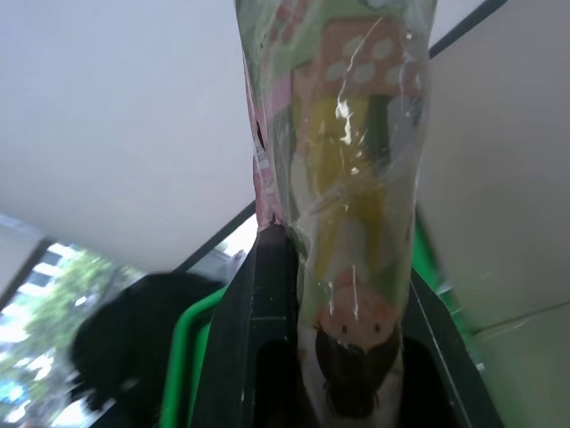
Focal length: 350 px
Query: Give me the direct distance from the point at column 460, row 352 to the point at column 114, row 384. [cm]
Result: Straight line: 90.4 cm.
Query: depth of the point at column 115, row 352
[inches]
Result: Looks like 31.2 in.
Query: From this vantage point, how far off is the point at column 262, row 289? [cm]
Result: Looks like 6.5 cm.
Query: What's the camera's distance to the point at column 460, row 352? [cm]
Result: Close to 6.2 cm.
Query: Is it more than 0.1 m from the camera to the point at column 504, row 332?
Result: yes
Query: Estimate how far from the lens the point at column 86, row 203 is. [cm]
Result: Around 81.9 cm.
